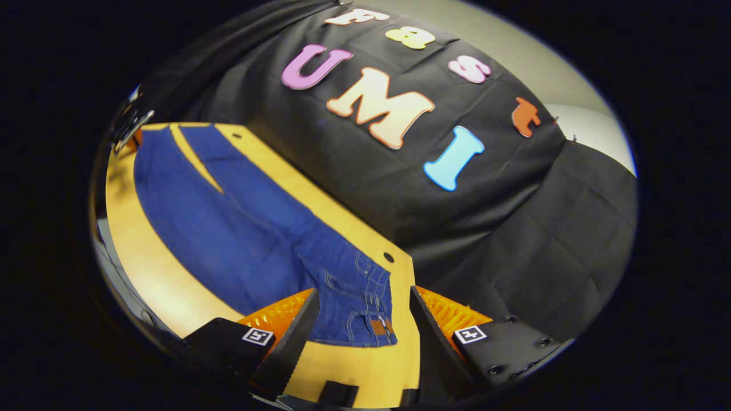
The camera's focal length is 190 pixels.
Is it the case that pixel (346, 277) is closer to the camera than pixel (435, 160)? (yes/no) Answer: yes
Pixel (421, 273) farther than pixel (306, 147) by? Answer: ~23.2 cm
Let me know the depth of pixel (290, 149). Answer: ~72.1 cm
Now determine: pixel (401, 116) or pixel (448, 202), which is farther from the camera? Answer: pixel (448, 202)
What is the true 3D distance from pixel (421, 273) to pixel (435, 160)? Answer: ~68.8 cm
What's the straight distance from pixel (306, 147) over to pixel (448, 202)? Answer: ~66.4 cm
